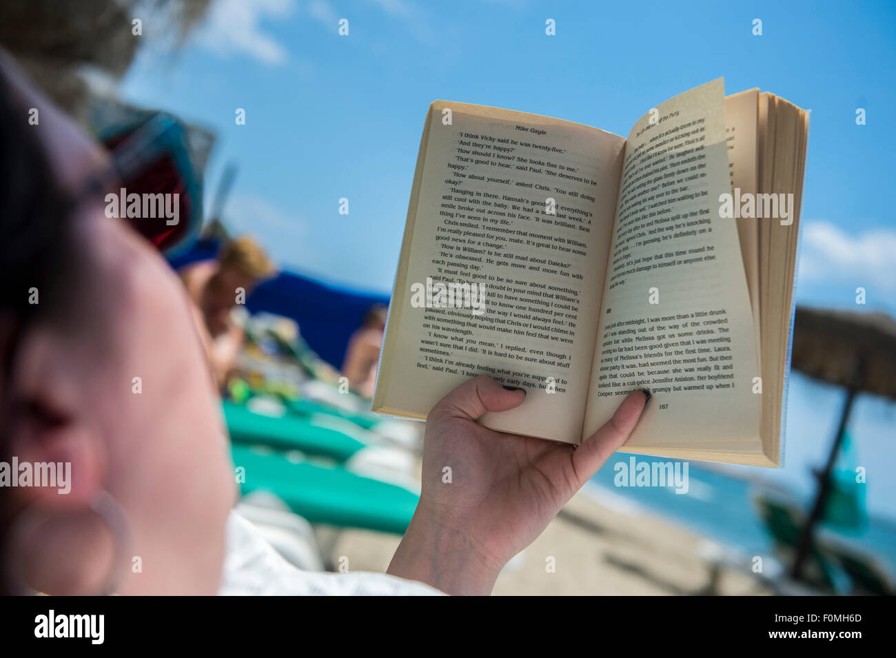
Query: Based on this photo, what's the distance between the open paperback book near (606, 272) and the book page near (677, 289)?
Result: 4.6 cm
Query: How far apart, point to point, are the spot at pixel (551, 485) and the spot at pixel (682, 136)?
Result: 19.4 cm
Query: What's the camera depth reading for the open paperback book?
Result: 39.2 cm
Query: Estimate the distance between the camera and the book page near (677, 289).
Result: 35.7 cm
Query: How much distance separates the camera from the spot at pixel (551, 485)?
Result: 38.6 cm
